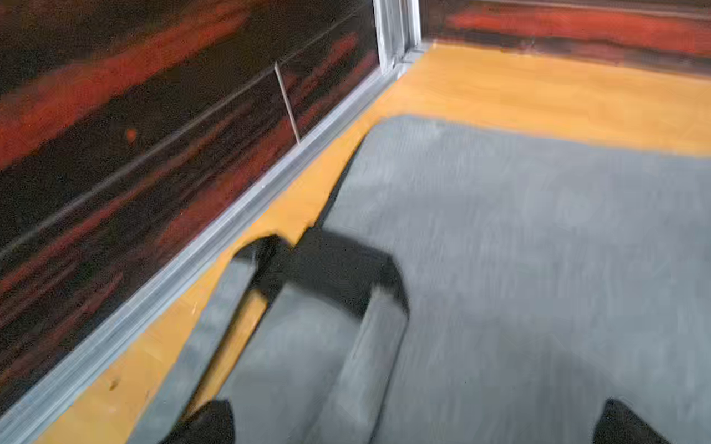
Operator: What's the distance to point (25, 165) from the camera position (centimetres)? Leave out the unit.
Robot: 22.9
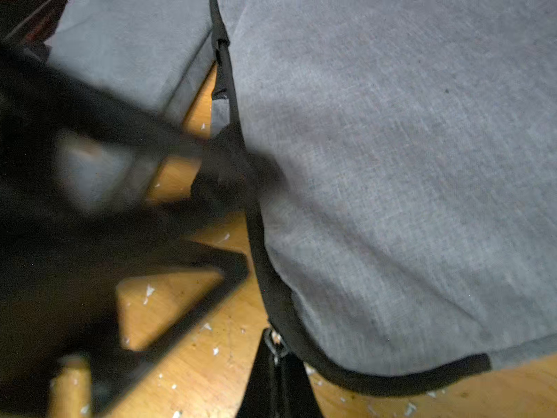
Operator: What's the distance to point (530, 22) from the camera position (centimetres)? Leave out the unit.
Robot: 11.6
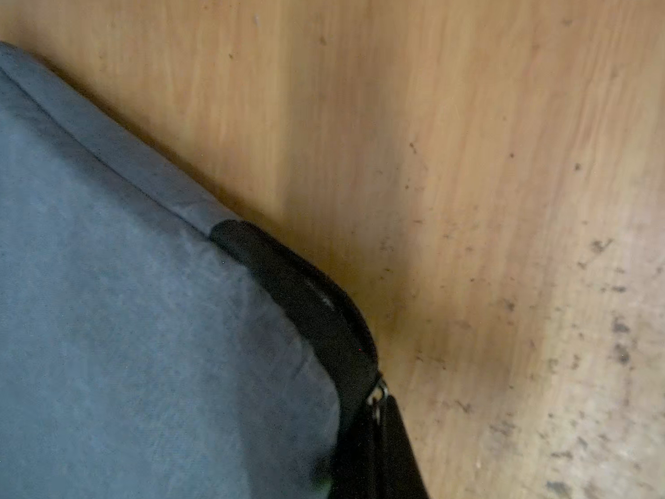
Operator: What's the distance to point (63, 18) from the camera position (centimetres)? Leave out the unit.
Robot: 18.9
